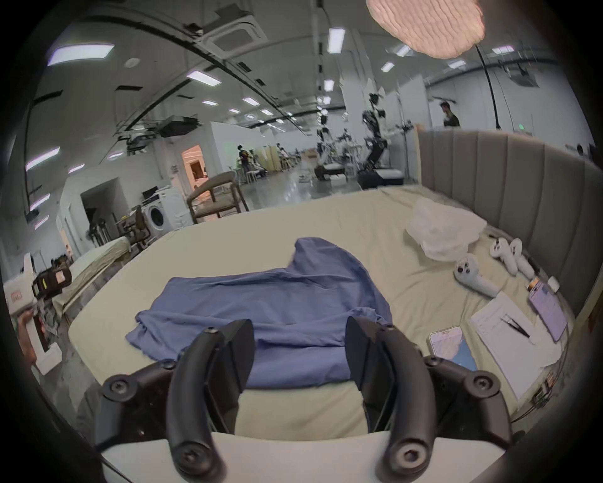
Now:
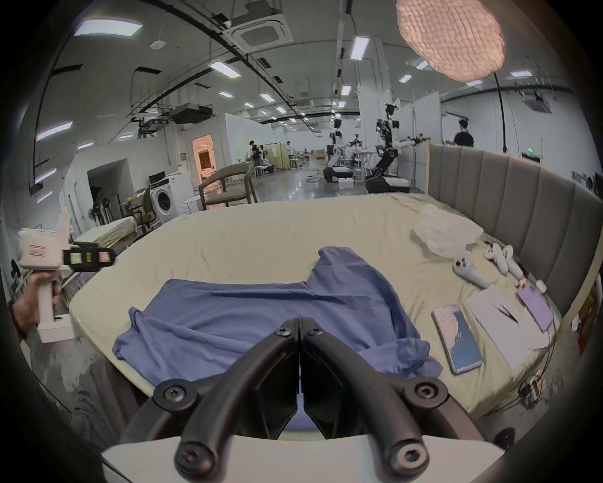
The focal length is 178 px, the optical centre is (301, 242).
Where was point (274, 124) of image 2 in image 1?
[262, 127]
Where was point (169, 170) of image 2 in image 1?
[161, 185]
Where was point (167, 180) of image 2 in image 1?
[157, 196]
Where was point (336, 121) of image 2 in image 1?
[322, 117]
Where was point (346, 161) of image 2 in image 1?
[337, 157]
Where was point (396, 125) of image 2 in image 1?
[382, 115]
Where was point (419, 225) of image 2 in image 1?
[413, 224]
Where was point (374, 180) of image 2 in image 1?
[366, 175]
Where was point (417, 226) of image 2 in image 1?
[411, 225]
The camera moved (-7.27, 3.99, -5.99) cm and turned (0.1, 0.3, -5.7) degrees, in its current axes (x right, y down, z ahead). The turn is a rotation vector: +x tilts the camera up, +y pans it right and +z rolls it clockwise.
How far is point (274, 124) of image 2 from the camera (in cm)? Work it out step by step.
Match in image 1: (262, 127)
Lens distortion: too large to triangulate
Depth by eye ≈ 684.4 cm
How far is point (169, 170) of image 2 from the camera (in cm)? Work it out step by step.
Match in image 1: (161, 185)
Lens distortion: too large to triangulate
Depth by eye ≈ 621.2 cm
